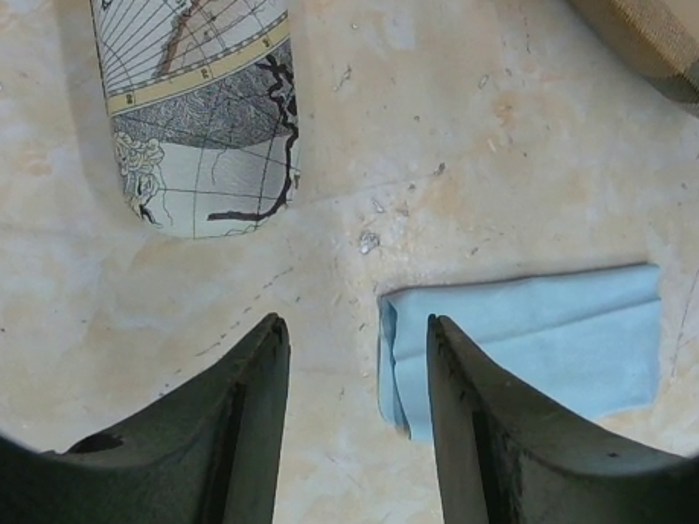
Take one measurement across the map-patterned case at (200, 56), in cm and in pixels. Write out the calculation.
True size ≈ 5.8 cm
Edge pixels: (100, 69), (288, 45)
Size in the image = √((288 - 100)² + (69 - 45)²) = 190 px
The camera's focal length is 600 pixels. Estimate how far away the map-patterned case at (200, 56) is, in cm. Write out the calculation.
Depth = focal length × true size / size in the image = 600 × 5.8 / 190 = 18.3 cm
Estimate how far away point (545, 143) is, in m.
0.262
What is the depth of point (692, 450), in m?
0.296
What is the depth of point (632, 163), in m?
0.277
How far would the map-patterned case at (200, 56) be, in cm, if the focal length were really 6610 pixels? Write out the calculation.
Depth = focal length × true size / size in the image = 6610 × 5.8 / 190 = 201.8 cm
